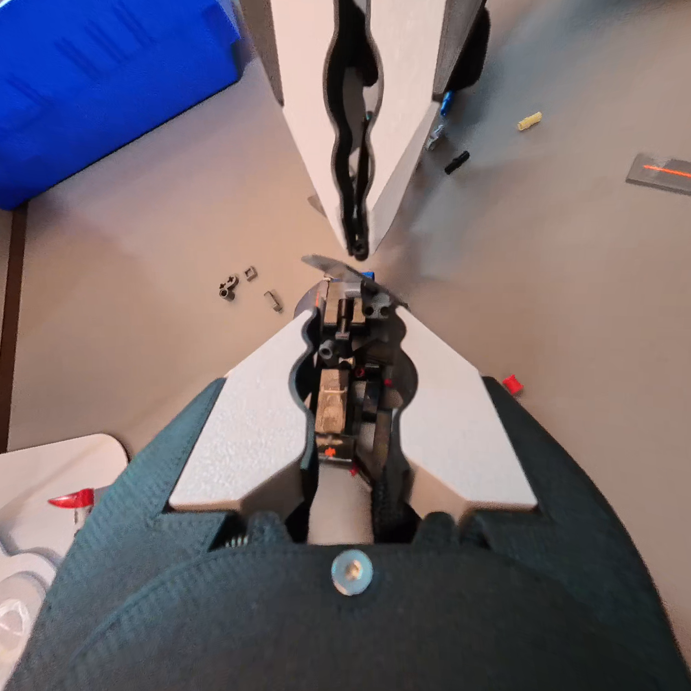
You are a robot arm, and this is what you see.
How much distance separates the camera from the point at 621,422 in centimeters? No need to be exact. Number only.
15
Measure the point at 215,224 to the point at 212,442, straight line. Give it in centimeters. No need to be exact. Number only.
22
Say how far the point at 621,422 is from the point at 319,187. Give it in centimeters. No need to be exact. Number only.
18
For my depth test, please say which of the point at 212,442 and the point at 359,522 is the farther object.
point at 359,522
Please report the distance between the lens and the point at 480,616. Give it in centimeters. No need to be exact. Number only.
4
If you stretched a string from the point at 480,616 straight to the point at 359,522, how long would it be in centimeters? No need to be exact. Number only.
15
